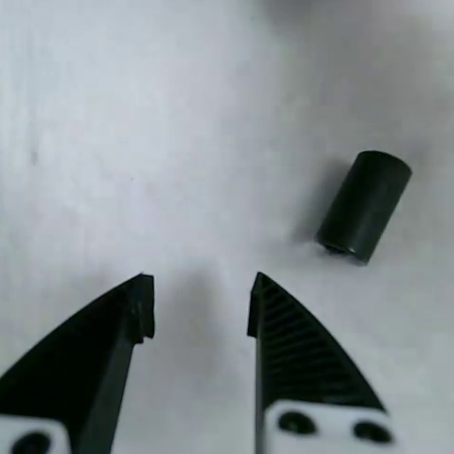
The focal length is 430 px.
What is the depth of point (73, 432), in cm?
7.4
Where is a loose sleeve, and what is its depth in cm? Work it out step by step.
Pixel: (363, 219)
Edge pixels: (339, 253), (388, 154)
Span in pixels = sqrt((388 - 339)**2 + (253 - 154)**2) = 110 px
True span ~ 3.5 cm
Depth = focal length * true span / span in pixels = 430 * 3.5 / 110 = 13.7 cm
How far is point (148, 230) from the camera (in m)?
0.164
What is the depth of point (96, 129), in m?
0.182
